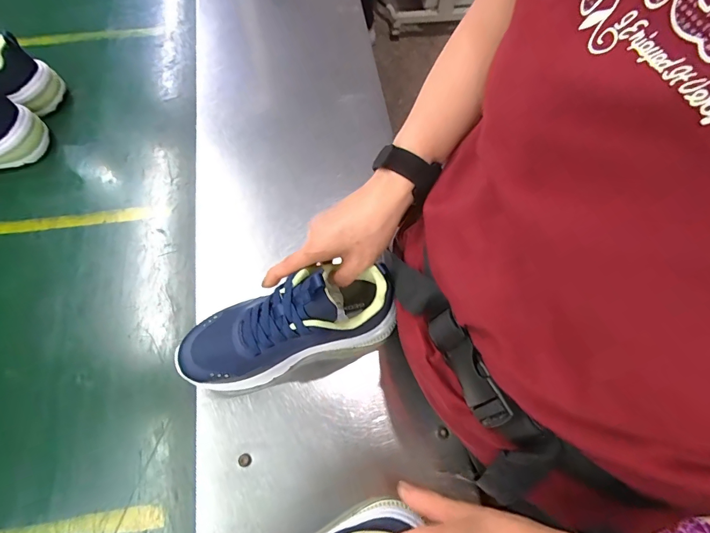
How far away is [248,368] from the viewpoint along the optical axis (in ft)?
1.272

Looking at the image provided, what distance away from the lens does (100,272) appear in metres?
0.501

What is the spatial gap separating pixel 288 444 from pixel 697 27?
41.0cm

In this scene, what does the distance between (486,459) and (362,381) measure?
149 mm

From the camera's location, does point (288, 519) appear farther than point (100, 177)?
No

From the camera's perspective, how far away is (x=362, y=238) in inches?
13.97

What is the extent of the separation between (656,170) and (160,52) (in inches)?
27.74

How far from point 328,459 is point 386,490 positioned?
63mm

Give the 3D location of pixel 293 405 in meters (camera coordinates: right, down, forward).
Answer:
(-0.062, 0.141, 0.416)

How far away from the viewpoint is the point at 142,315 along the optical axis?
48.0 cm

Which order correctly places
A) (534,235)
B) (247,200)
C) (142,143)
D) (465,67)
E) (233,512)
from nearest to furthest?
(534,235)
(465,67)
(233,512)
(247,200)
(142,143)

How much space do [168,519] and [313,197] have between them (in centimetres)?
38.3

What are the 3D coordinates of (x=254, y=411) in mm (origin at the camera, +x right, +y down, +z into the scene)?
(-102, 147, 413)

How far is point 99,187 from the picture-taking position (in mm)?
550

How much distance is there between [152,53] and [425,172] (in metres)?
0.541

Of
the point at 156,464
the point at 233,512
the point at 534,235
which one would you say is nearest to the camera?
the point at 534,235

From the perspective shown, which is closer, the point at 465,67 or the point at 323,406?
the point at 465,67

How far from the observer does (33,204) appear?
53.7cm

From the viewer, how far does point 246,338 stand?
1.255ft

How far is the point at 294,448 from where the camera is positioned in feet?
1.318

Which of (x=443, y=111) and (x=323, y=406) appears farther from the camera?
(x=323, y=406)

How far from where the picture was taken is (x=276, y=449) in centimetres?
40.1

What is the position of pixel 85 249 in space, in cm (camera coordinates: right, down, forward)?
(-34.0, -2.1, 51.6)
